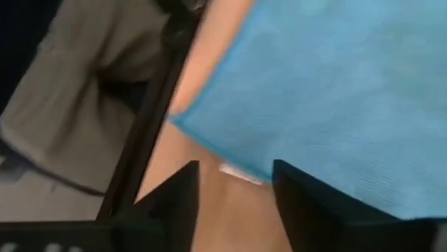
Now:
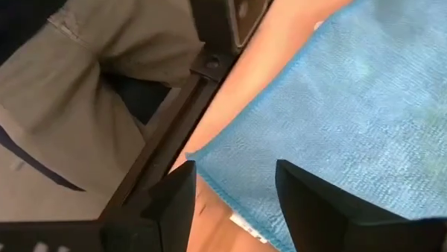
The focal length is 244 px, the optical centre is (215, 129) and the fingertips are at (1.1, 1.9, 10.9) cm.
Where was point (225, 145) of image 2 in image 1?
[205, 104]
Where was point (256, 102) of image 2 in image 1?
[225, 60]
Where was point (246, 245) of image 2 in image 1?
[240, 191]
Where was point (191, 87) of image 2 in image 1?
[166, 62]
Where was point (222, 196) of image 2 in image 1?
[212, 149]
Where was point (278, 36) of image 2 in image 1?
out of view
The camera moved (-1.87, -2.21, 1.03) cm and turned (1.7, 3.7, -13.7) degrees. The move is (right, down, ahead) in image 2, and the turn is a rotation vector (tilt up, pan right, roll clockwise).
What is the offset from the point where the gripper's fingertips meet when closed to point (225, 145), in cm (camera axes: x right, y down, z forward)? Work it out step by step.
In image 1: (205, 104)
Lens distortion: small
Corrected for the turn = (205, 104) rotated by (-1.7, -3.7, 13.7) degrees = (195, 108)
Shift in y = 108 − 145 = -37 px
Pixels from centre = 108 − 129 = -21 px
Depth = (focal length × move down − pixels from centre × move ahead) ÷ shift = (244 × (-2.21) − (-21) × 1.03) ÷ (-37) = (-539.24 − (-21.63)) ÷ (-37) = -517.61 ÷ (-37) = 14.0 cm
Right of the camera = (x − centre x) × depth ÷ focal length = (225 − 215) × 14.0 ÷ 244 = 0.6 cm
Down from the camera = (y − centre y) × depth ÷ focal length = (145 − 129) × 14.0 ÷ 244 = 0.9 cm
From the fingertips = (right, down, depth) − fingertips = (0.6, 0.9, 14.0) − (1.1, 1.9, 10.9) = (-0.5, -1.0, 3.1) cm
Would the fingertips close on that exact spot? no
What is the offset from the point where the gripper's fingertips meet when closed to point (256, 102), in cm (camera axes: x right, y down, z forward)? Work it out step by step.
In image 1: (225, 60)
Lens distortion: small
Corrected for the turn = (225, 60) rotated by (-1.7, -3.7, 13.7) degrees = (224, 70)
Shift in x = 224 − 256 = -32 px
Pixels from centre = 224 − 215 = 9 px
Depth = (focal length × move right − pixels from centre × move ahead) ÷ shift = (244 × (-1.87) − 9 × 1.03) ÷ (-32) = (-456.28 − 9.27) ÷ (-32) = -465.55 ÷ (-32) = 14.5 cm
Right of the camera = (x − centre x) × depth ÷ focal length = (256 − 215) × 14.5 ÷ 244 = 2.4 cm
Down from the camera = (y − centre y) × depth ÷ focal length = (102 − 129) × 14.5 ÷ 244 = -1.6 cm
From the fingertips = (right, down, depth) − fingertips = (2.4, -1.6, 14.5) − (1.1, 1.9, 10.9) = (1.3, -3.5, 3.6) cm
Would the fingertips close on that exact spot? no
